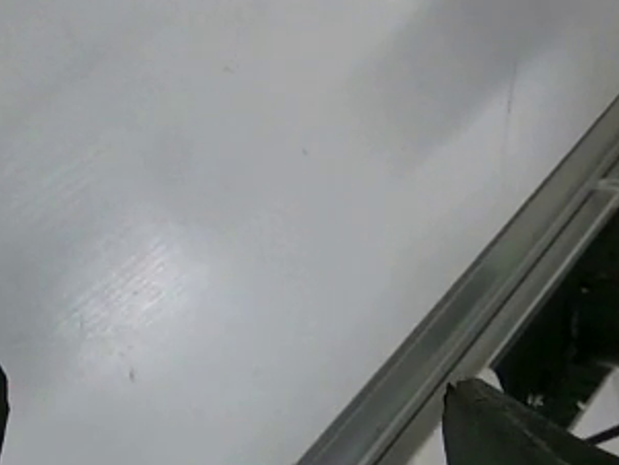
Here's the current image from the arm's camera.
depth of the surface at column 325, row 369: 44.4 cm
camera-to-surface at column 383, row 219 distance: 46.8 cm
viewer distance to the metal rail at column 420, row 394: 50.4 cm
